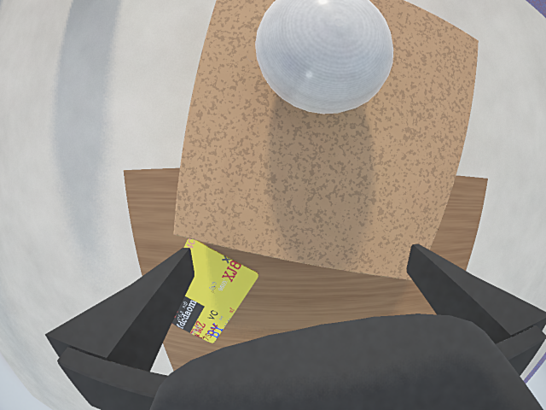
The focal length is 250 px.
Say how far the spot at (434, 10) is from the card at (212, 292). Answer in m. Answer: 0.256 m
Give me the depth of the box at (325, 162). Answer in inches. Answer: 3.9 in
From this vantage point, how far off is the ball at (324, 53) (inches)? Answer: 2.0 in
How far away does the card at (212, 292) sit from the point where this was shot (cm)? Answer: 17.4 cm
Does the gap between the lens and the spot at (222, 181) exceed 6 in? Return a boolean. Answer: false
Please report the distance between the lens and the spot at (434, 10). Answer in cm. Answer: 11.2 cm
